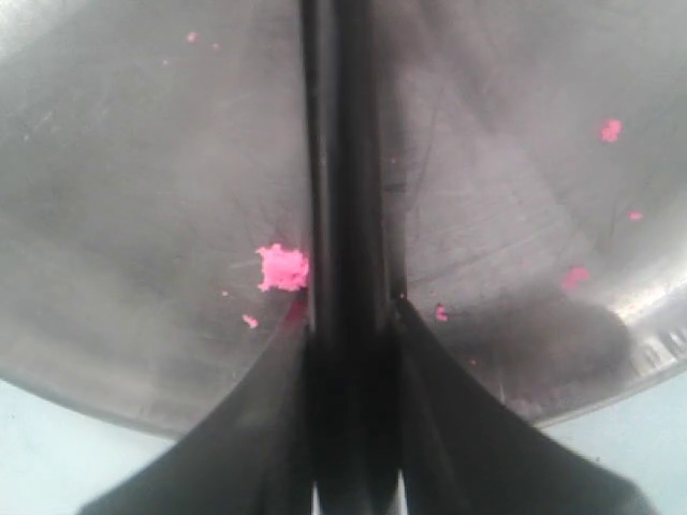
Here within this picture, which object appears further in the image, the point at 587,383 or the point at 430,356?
the point at 587,383

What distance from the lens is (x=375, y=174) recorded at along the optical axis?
0.102 metres

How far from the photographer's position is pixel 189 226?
0.112 metres

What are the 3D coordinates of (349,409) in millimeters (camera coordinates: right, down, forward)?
(1, 34, 102)

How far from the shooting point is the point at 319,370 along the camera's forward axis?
0.103m

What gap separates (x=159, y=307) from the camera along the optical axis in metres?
0.118

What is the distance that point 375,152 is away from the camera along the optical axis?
102 millimetres

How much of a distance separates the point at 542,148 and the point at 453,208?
0.022 metres

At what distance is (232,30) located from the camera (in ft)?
0.328

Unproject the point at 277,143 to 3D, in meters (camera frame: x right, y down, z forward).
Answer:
(-0.013, -0.018, 0.106)

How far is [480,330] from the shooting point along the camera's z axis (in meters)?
0.123

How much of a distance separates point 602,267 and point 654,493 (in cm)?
7.6

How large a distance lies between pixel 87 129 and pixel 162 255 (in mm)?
29

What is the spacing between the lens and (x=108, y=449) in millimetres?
136

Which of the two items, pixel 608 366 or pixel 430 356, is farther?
pixel 608 366

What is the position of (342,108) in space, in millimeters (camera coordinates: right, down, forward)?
(0, -23, 98)

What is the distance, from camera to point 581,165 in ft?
0.365

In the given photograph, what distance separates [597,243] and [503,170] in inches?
1.07

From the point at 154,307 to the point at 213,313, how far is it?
1.3 cm

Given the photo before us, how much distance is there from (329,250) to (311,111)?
0.088ft
